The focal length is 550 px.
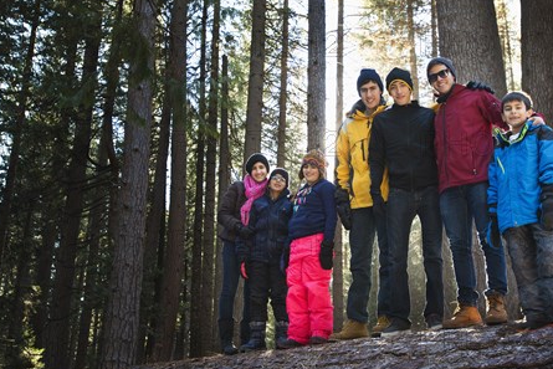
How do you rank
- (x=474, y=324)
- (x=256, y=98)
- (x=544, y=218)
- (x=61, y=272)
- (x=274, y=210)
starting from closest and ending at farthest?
(x=544, y=218)
(x=474, y=324)
(x=274, y=210)
(x=61, y=272)
(x=256, y=98)

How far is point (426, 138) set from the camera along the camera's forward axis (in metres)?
5.28

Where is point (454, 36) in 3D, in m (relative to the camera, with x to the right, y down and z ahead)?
(2.44, -2.03, 7.40)

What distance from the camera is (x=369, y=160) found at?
18.0 ft

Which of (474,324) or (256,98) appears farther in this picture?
(256,98)

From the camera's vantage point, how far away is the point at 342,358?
371 cm

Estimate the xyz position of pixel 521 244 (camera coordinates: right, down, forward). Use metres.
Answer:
(1.83, 0.45, 4.03)

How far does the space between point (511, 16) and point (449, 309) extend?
1603cm

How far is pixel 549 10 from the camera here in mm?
7062

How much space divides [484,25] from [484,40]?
0.73 ft

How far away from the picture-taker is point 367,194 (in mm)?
5628

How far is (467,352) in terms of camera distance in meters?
3.24

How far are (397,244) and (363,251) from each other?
48 cm

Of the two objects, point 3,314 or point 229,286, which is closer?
point 229,286

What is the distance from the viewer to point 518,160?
13.5 ft

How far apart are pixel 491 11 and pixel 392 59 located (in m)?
13.4

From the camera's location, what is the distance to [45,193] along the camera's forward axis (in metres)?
13.1

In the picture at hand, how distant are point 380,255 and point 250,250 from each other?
167 centimetres

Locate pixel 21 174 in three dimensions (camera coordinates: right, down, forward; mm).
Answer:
(-7885, -311, 17141)

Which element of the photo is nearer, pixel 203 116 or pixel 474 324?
pixel 474 324

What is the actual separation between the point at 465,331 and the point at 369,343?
0.68m

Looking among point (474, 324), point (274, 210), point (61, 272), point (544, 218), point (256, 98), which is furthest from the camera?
point (256, 98)

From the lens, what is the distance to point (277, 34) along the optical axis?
17.8 metres
